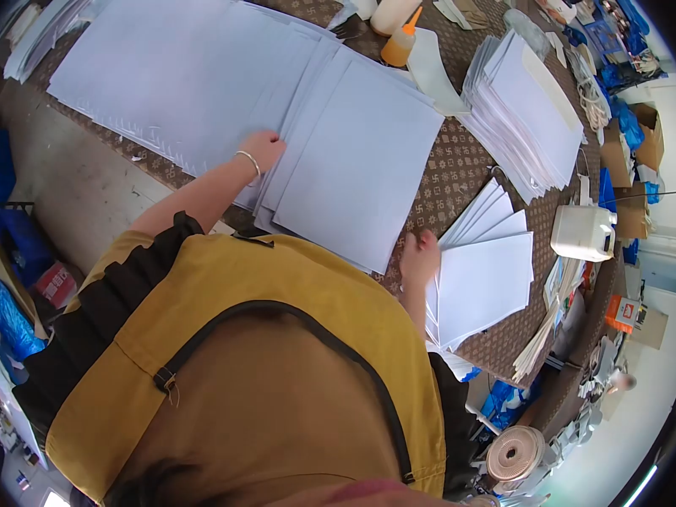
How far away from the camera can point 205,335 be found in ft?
0.495

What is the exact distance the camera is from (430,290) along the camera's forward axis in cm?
62.0

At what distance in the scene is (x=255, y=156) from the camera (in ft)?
1.222

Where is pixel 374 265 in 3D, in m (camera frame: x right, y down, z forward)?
(0.077, 0.025, 0.544)

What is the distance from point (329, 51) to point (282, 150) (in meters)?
0.275

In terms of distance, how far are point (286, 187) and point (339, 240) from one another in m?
0.147

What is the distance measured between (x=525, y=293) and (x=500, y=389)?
160.7cm

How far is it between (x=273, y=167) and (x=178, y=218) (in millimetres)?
266

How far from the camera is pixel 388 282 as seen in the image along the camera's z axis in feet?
1.930

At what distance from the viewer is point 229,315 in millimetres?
166

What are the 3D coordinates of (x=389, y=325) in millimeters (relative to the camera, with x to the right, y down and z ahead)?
(50, 70, 244)

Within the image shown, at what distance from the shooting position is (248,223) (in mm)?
493

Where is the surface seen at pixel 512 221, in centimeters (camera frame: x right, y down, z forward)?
(53.0, -9.2, 65.4)

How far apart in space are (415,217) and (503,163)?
1.234 ft

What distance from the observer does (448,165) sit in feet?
1.969

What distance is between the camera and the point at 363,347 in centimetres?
21.7

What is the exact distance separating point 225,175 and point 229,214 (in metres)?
0.197

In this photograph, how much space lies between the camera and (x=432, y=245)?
1.729 ft
